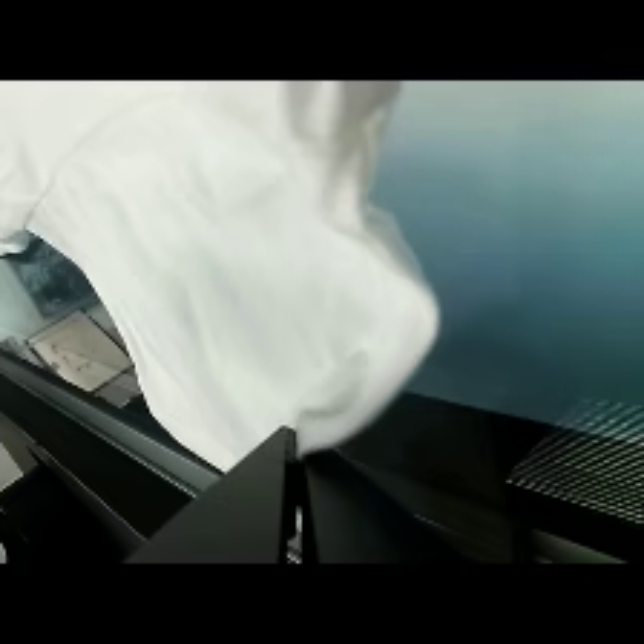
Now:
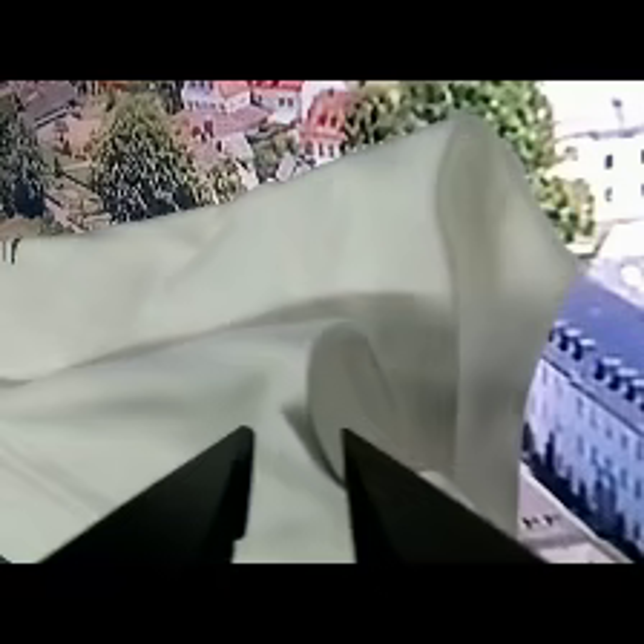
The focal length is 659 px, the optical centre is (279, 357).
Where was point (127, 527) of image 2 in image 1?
on the gripper
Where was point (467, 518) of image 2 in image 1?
on the gripper
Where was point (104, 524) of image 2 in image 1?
on the gripper
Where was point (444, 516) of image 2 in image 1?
on the gripper
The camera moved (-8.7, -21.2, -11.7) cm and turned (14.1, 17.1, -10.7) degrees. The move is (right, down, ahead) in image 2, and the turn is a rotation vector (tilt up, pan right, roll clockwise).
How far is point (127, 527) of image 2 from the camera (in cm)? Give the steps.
Same point in image 1: it moves with the camera, so can't triangulate
Depth by eye: about 14.6 cm
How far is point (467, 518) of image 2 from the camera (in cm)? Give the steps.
Same point in image 1: it moves with the camera, so can't triangulate
Depth by eye: about 15.5 cm
